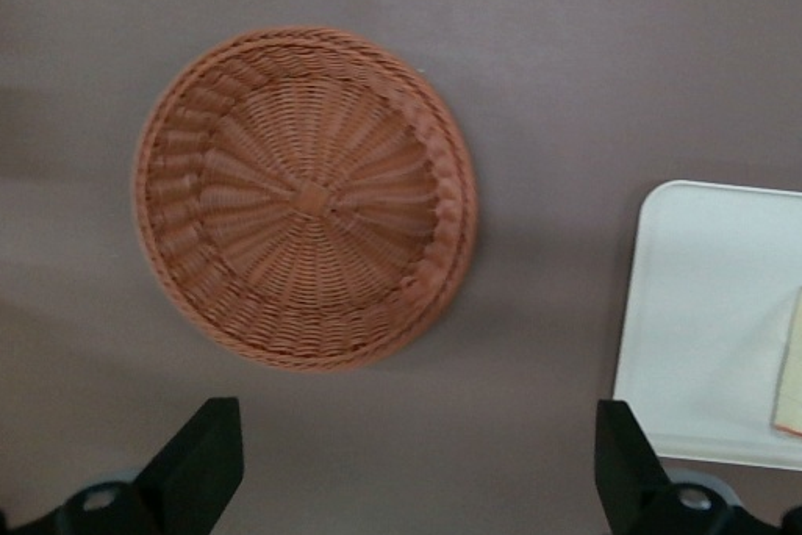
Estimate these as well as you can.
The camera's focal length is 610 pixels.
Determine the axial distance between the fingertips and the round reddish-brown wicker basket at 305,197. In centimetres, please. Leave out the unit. 38.8
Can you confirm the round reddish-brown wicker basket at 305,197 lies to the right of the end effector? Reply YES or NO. NO
